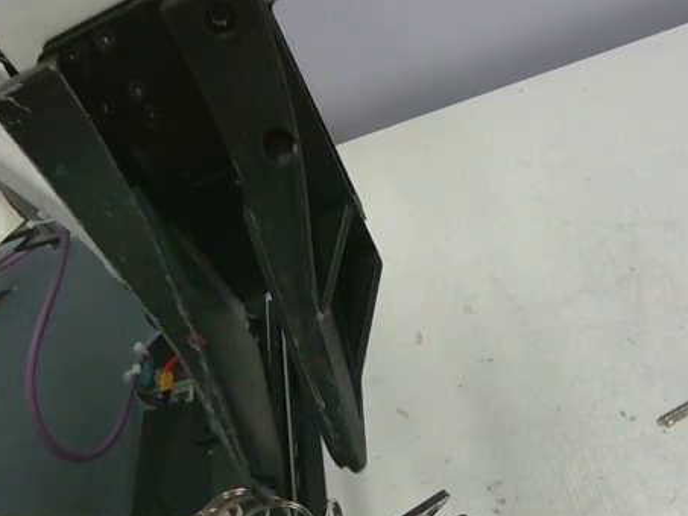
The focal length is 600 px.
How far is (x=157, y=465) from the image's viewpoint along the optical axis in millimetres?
482

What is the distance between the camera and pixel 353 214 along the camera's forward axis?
0.609 feet

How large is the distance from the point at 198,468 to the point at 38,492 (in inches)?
6.39

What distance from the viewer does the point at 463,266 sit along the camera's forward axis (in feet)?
1.71

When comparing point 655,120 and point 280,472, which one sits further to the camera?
point 655,120

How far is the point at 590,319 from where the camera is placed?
45.1 cm

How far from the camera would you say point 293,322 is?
14.0 centimetres

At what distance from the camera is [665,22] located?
0.70m

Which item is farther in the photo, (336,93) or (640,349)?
(336,93)

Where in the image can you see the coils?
(236,510)

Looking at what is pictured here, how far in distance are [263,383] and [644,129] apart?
1.722 feet

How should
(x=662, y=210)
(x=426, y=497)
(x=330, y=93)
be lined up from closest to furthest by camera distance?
(x=426, y=497)
(x=662, y=210)
(x=330, y=93)

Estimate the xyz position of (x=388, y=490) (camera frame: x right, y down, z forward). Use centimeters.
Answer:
(3.0, 16.1, 41.3)

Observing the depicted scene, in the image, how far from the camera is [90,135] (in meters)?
0.14

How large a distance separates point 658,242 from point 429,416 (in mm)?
228

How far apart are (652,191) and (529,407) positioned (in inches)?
8.83

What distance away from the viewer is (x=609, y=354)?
0.43 m

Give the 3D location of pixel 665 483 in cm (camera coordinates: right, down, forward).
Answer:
(19.4, 13.6, 36.3)
